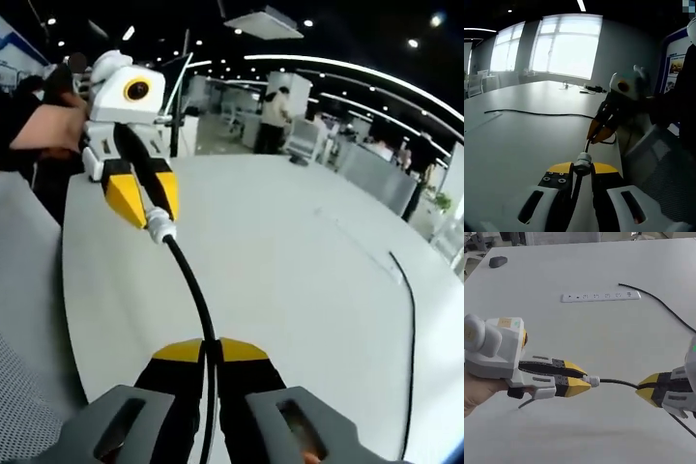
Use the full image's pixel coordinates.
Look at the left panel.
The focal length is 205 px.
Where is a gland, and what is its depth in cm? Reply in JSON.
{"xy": [162, 230], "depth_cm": 14.9}
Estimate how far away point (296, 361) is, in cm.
19.2
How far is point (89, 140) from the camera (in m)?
0.16
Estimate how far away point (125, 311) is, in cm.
22.8
